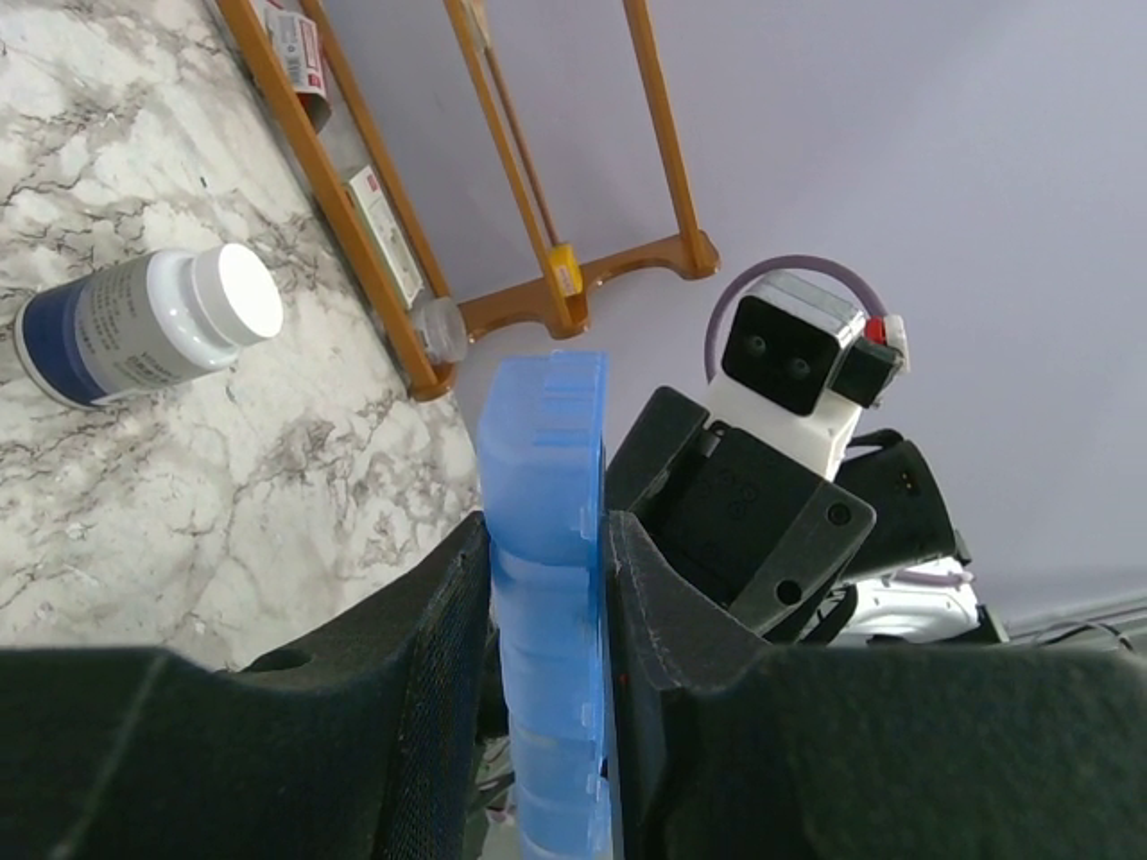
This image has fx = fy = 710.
Q1. Determine the physical width of the white-capped bottle at pixel 165,318. Measure in cm. Round it. Format: JSON
A1. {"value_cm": 5}

Q2. Say the depth of the white cap at pixel 237,291. Measure in cm. Round it. Format: JSON
A2. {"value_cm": 26}

Q3. From this vantage point, how far off is the white-capped bottle at pixel 165,318 (cm)? Round it. Format: JSON
A3. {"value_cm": 26}

